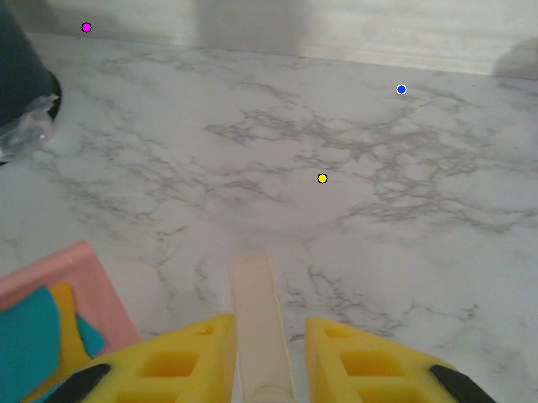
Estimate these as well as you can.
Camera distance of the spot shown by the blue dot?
approx. 44.7 cm
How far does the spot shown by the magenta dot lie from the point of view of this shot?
approx. 49.5 cm
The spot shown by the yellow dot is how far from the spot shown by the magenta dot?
approx. 43.3 cm
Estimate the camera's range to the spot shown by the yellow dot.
approx. 36.0 cm
